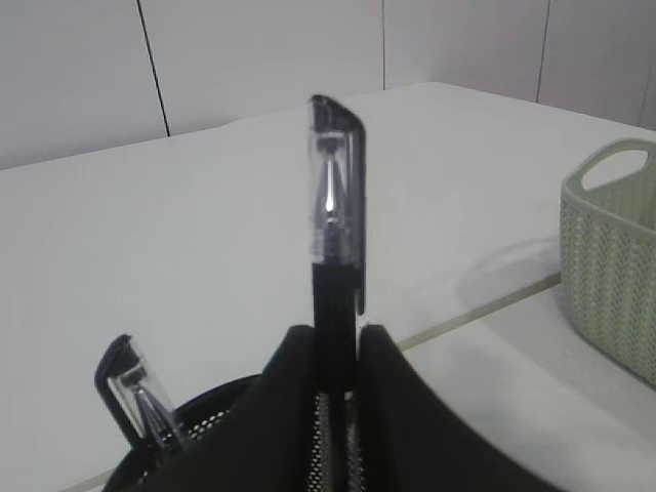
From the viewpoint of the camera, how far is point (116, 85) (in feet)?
2.439

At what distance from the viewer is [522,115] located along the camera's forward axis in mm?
728

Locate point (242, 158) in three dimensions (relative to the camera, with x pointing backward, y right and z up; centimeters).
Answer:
(-66.1, -11.3, 9.3)

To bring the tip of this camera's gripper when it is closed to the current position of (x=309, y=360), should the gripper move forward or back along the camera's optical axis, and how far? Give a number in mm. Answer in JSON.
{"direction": "back", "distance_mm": 21}

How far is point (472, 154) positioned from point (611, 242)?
0.366m

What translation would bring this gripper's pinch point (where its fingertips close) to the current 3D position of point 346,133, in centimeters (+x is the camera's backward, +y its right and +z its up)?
(-0.5, 0.2, 5.6)

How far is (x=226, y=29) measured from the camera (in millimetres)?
783

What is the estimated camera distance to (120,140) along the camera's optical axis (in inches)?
30.57

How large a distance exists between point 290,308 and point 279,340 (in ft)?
0.116

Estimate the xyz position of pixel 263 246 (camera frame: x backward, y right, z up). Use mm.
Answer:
(-446, -57, -15)

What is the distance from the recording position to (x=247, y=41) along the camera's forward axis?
0.805 metres

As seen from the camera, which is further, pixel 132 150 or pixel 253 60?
pixel 253 60

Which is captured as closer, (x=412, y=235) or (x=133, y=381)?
(x=133, y=381)

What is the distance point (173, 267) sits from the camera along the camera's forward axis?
42.5 cm

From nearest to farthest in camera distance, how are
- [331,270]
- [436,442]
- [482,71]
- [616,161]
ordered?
[436,442] < [331,270] < [616,161] < [482,71]

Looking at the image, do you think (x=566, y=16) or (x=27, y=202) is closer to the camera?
(x=27, y=202)

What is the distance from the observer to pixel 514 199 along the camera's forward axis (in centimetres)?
49.2

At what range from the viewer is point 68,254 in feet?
1.512

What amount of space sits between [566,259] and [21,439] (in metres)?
0.320

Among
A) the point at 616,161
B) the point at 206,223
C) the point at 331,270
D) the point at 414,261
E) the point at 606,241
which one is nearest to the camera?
the point at 331,270

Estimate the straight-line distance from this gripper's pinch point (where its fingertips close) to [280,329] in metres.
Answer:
0.226

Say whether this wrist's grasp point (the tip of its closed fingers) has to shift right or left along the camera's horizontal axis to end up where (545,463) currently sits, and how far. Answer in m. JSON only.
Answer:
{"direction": "right", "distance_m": 0.099}

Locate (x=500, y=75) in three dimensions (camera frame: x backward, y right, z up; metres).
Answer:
(-1.097, 0.372, 0.333)

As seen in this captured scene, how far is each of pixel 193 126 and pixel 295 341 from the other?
2.518ft

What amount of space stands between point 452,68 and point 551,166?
20.96 inches

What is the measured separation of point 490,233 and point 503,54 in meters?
0.777

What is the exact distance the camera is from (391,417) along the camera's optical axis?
0.260ft
